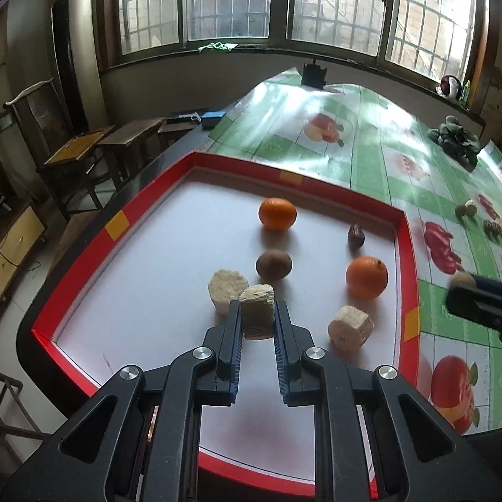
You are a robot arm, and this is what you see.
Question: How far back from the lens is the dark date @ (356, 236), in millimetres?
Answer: 208 millimetres

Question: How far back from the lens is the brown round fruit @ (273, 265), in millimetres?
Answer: 173 millimetres

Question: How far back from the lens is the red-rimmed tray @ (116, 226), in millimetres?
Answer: 192 millimetres

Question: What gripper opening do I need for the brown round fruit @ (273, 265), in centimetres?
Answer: 2.7 centimetres

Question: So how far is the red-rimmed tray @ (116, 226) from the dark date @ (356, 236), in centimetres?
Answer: 22.3 centimetres

